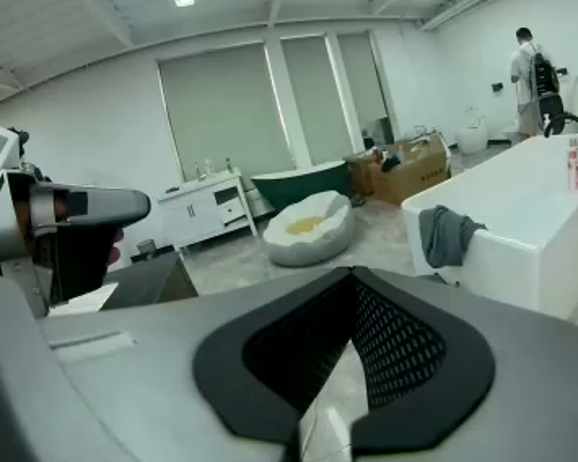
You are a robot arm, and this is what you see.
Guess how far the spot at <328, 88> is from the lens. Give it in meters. ~3.30 m.
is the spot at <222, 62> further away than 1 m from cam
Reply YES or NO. YES.
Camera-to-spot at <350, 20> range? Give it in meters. ~2.94 m.
